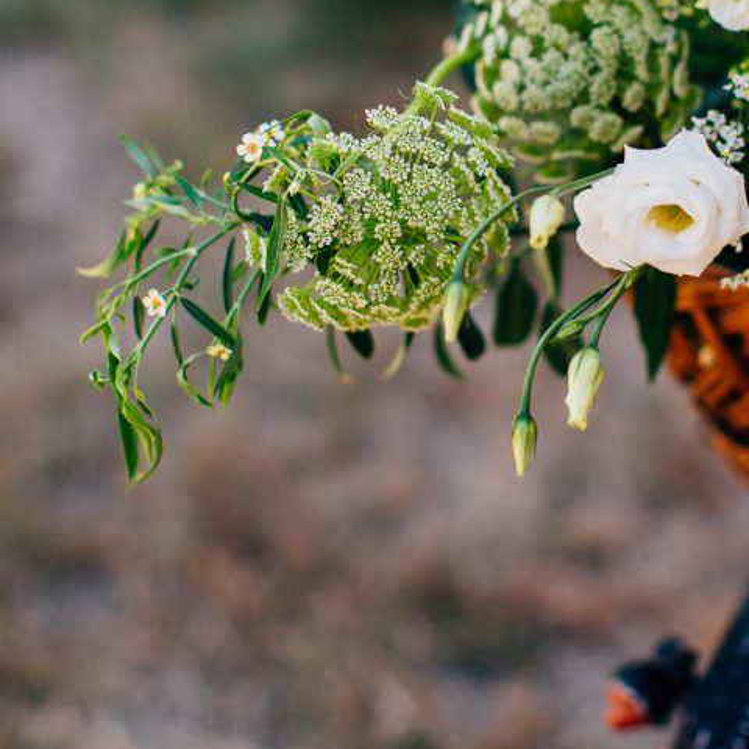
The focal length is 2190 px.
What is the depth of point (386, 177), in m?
0.723
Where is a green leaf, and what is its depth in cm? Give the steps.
Position in the image: (273, 250)
Edges: (261, 306), (283, 197)
Apparent span = sqrt((283 - 261)^2 + (306 - 197)^2) = 111 px
True span ≈ 3.6 cm
Distance from the camera = focal length * true span / apparent span = 2190 * 3.6 / 111 = 71.0 cm
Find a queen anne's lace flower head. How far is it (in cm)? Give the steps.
Position in the image: (389, 216)
Edges: (292, 319), (481, 120)
Apparent span = sqrt((481 - 292)^2 + (319 - 120)^2) = 274 px
True span ≈ 9.1 cm
Distance from the camera = focal length * true span / apparent span = 2190 * 9.1 / 274 = 72.7 cm
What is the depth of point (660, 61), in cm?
80.7
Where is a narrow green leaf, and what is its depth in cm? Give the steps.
Position in the image: (654, 314)
Edges: (654, 267), (654, 375)
Apparent span = 375 - 267 = 108 px
True span ≈ 3.9 cm
Distance from the camera = focal length * true span / apparent span = 2190 * 3.9 / 108 = 79.1 cm
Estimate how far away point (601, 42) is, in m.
0.795
